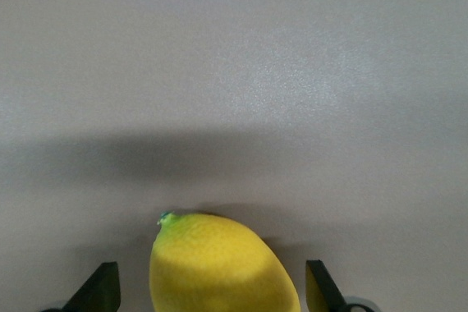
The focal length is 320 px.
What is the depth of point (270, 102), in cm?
18.6
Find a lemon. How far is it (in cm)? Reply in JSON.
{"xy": [224, 292], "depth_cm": 14.0}
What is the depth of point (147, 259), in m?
0.197
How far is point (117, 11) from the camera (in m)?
0.181
